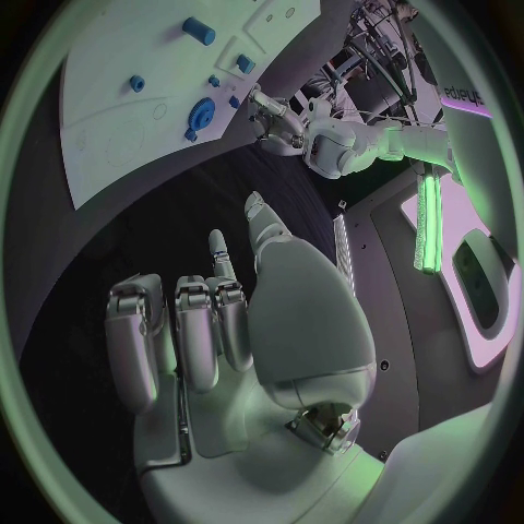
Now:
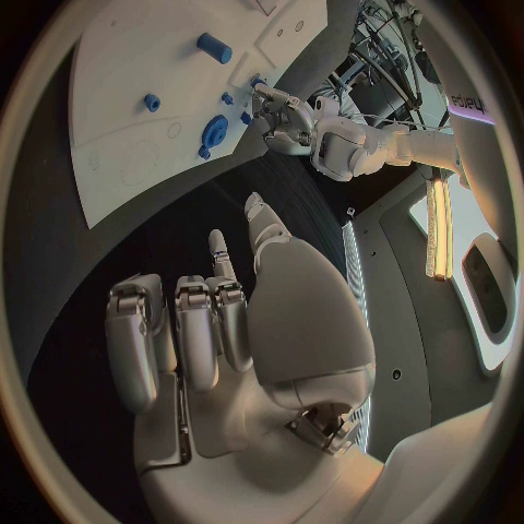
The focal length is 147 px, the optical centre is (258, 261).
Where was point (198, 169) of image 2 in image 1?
[184, 152]
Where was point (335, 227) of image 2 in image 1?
[327, 219]
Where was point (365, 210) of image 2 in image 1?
[356, 203]
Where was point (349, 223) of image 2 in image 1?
[341, 216]
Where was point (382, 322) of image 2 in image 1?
[371, 314]
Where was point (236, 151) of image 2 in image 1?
[224, 135]
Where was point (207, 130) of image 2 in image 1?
[194, 112]
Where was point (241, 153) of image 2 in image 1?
[230, 138]
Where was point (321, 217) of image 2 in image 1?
[312, 209]
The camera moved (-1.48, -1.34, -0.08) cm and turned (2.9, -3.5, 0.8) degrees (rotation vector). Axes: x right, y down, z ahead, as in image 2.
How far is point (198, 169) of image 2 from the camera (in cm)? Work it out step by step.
Match in image 1: (184, 152)
Lens distortion: too large to triangulate
Estimated depth: about 32.8 cm
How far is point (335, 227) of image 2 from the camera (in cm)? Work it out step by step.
Match in image 1: (327, 219)
Lens distortion: too large to triangulate
Estimated depth: about 245.2 cm
